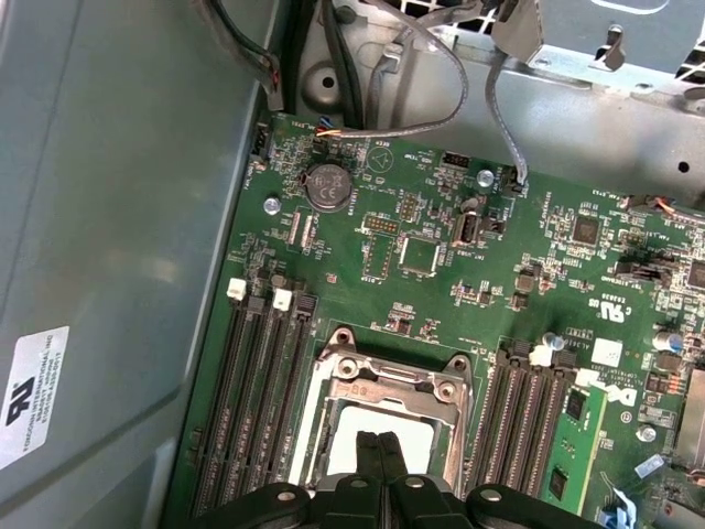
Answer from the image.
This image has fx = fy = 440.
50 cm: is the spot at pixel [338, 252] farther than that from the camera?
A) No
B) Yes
A)
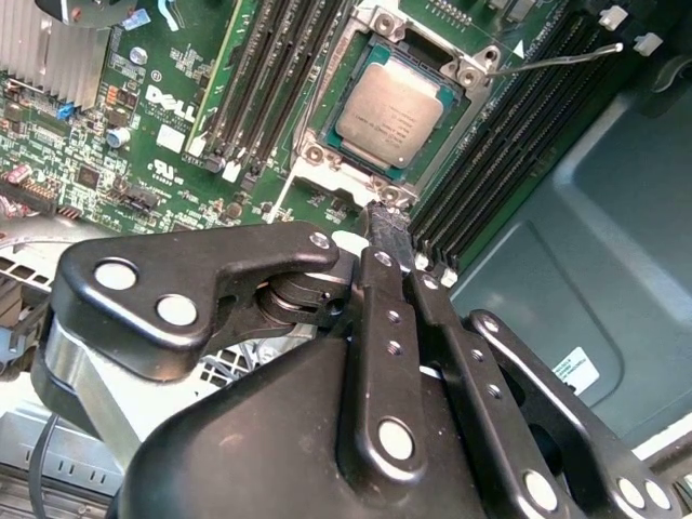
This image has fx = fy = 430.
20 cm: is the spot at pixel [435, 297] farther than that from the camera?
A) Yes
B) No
B)
